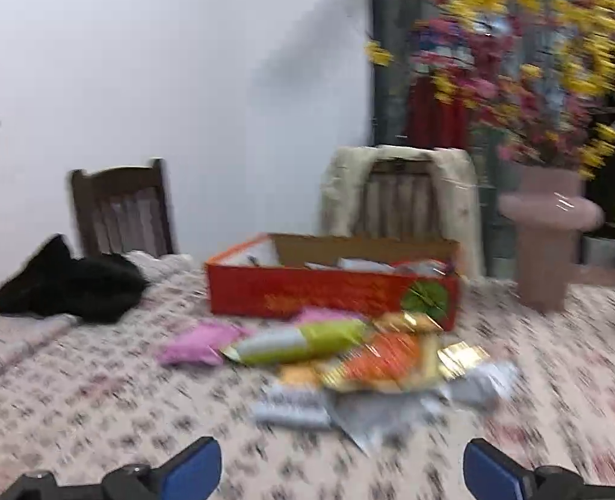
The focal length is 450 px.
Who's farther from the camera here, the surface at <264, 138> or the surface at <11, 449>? surface at <264, 138>
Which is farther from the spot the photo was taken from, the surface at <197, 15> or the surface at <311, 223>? surface at <311, 223>
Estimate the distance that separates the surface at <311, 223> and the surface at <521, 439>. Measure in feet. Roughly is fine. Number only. 6
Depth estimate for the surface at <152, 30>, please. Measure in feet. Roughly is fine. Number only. 4
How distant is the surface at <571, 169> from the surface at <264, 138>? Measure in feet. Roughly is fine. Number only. 5
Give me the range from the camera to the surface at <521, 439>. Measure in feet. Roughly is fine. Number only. 1
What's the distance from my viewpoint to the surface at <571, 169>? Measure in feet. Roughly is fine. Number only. 2
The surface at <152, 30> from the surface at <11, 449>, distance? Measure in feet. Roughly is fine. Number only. 5
